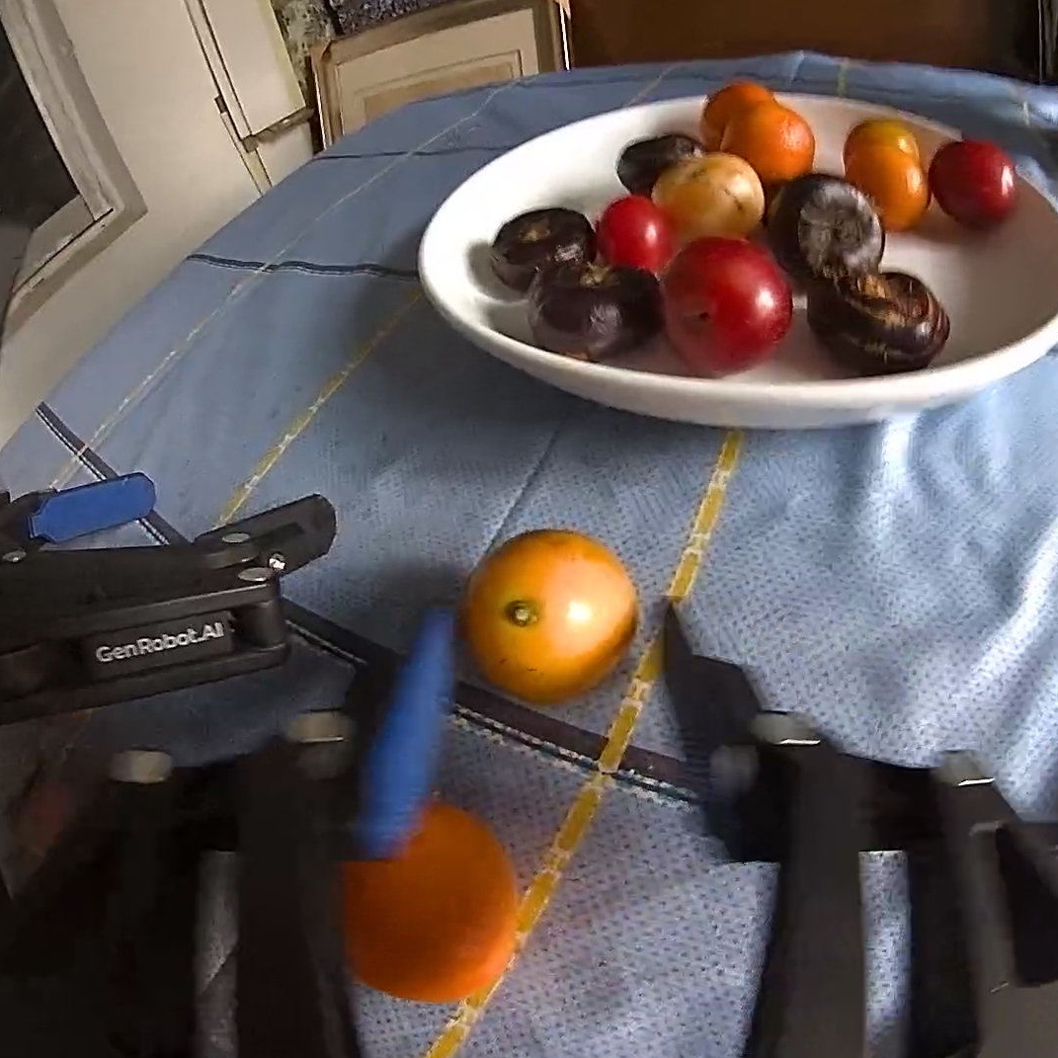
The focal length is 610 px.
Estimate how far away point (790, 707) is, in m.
0.116
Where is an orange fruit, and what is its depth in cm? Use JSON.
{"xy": [427, 909], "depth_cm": 7.9}
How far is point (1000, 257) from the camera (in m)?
0.181
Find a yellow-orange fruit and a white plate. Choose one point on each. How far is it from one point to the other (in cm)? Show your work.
Yellow-orange fruit: pixel (550, 611), depth ≈ 11.0 cm
White plate: pixel (986, 370), depth ≈ 11.5 cm
Gap in the image plane ≈ 11.3 cm
Depth gap = 11.5 - 11.0 = 0.5 cm
Straight-line distance = √(gap in the image plane² + depth gap²) = √(11.3² + 0.5²) = 11.3 cm
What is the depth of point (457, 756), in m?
0.126
